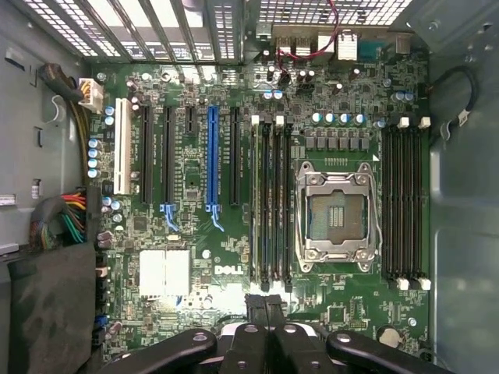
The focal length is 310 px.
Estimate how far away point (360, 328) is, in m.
0.289
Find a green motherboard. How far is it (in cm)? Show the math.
Location: (217, 221)
Edge pixels: (114, 206), (387, 203)
Apparent size = √((387 − 114)² + (206 − 203)²) = 273 px
Real size ≈ 25.3 cm
Distance = focal length × real size / apparent size = 310 × 25.3 / 273 = 28.7 cm
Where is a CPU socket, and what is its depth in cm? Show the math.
Location: (337, 226)
Edge pixels: (337, 172), (337, 262)
Apparent size = 262 − 172 = 90 px
Real size ≈ 8.3 cm
Distance = focal length × real size / apparent size = 310 × 8.3 / 90 = 28.6 cm
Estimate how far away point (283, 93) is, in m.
0.291
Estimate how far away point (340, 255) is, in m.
0.284
